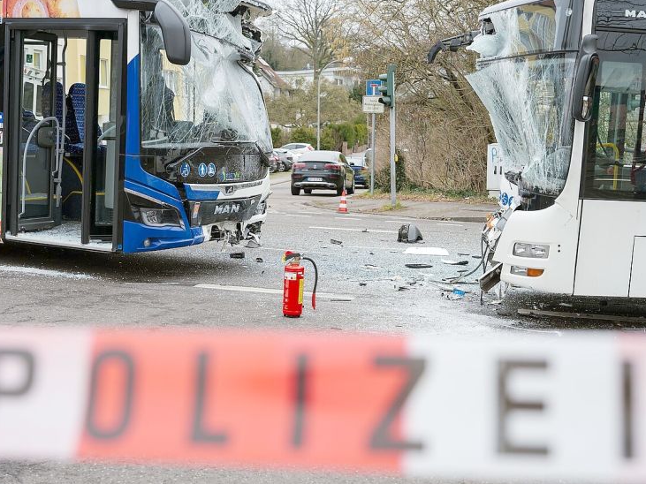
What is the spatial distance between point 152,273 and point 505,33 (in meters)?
4.76

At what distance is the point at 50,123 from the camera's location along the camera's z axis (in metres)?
9.92

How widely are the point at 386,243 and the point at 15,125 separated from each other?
6266 millimetres

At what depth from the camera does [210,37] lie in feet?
31.8

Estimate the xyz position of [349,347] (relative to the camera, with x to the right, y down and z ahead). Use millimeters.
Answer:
(161, 644, 5362)

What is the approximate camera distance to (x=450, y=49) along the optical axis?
1050cm

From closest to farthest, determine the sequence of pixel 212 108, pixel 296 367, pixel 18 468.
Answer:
pixel 18 468 < pixel 296 367 < pixel 212 108

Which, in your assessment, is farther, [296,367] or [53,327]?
[53,327]

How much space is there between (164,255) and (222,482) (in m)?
7.76

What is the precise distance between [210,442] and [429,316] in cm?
417

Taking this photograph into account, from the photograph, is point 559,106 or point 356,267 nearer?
point 559,106

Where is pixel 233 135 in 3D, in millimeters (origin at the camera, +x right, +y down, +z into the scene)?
(-1009, -1204, 9905)

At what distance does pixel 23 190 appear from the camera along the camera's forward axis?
9745mm

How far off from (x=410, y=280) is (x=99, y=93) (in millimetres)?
4098

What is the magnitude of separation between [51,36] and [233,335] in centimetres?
478

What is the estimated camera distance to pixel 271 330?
7.35 meters

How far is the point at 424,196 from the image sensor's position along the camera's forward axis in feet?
79.7

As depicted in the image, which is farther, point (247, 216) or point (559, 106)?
point (247, 216)

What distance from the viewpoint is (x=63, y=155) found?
33.1ft

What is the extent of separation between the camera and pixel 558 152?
25.7 ft

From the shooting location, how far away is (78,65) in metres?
9.79

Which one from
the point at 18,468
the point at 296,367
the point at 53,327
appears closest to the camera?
the point at 18,468

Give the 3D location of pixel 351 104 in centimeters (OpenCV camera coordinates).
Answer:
(202, -986, 6314)
